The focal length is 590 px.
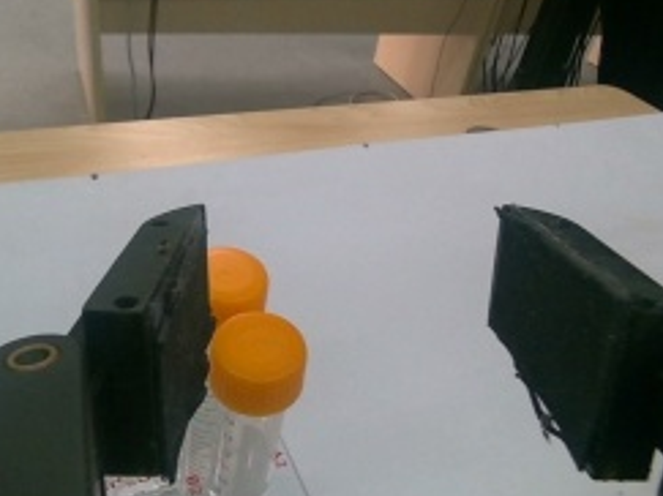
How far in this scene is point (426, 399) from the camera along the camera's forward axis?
277mm

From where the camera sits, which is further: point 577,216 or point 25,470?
point 577,216

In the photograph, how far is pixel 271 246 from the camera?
0.343 meters

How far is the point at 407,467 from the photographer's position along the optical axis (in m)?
0.247

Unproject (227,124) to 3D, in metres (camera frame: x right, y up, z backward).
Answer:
(-0.086, 0.102, -0.481)

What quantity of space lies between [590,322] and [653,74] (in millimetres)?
1476

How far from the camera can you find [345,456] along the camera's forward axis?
9.65 inches

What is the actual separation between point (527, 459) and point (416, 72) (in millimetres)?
1965

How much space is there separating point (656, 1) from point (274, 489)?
1.466m

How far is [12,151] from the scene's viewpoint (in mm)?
404

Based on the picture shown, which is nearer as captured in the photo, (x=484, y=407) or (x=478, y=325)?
(x=484, y=407)

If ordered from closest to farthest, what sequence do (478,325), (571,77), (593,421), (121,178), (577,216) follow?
(593,421) → (478,325) → (121,178) → (577,216) → (571,77)

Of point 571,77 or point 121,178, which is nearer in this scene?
point 121,178

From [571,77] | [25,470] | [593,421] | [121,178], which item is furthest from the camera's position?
[571,77]

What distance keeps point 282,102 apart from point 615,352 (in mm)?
1992

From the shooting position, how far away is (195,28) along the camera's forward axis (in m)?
1.473

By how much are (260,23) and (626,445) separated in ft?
5.220

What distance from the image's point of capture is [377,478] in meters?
0.241

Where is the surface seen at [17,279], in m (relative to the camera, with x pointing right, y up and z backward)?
(-0.158, -0.016, -0.287)

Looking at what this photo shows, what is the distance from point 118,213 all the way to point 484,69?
1727mm

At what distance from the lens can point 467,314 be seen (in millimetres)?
327

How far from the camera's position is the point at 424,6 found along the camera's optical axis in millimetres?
1660

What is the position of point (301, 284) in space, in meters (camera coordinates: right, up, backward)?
(-0.017, -0.020, -0.321)
